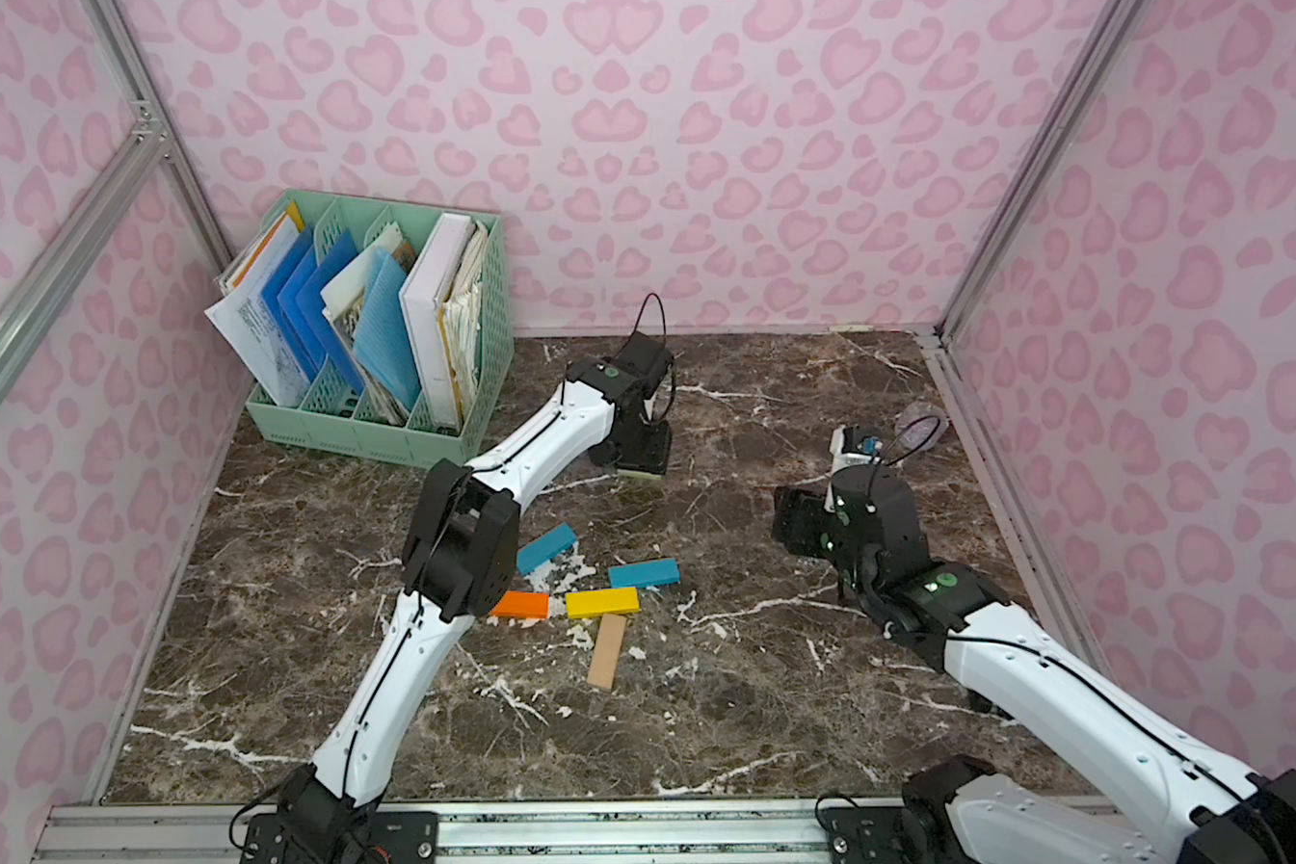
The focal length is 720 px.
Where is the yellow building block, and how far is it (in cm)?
(621, 600), 91.6 cm
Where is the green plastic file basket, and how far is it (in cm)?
(372, 327), 92.5 cm
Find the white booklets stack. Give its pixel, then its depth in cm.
(440, 286), 93.8 cm
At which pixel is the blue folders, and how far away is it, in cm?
(295, 293), 98.1 cm
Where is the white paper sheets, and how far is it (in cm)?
(237, 310), 93.8 cm
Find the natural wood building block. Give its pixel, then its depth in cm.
(604, 668), 87.0 cm
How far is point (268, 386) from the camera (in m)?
1.012
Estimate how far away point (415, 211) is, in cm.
104.0
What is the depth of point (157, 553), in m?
0.995
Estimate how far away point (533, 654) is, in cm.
88.6
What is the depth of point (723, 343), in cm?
122.7
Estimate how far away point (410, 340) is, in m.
0.968
